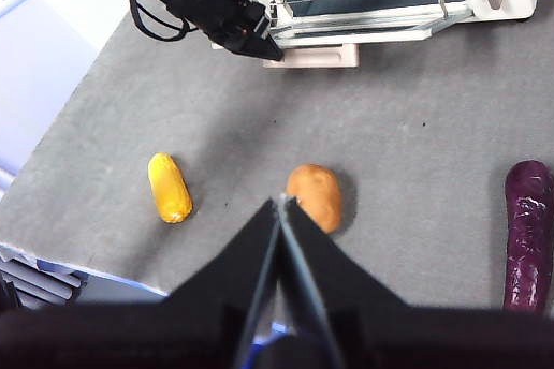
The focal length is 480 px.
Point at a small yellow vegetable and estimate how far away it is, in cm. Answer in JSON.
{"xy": [170, 192], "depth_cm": 65.7}
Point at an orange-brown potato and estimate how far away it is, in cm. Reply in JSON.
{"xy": [312, 182], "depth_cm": 52.9}
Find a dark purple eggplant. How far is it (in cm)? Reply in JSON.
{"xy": [529, 182], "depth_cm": 43.2}
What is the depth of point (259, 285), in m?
0.09
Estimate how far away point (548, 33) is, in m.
0.56
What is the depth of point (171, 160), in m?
0.72
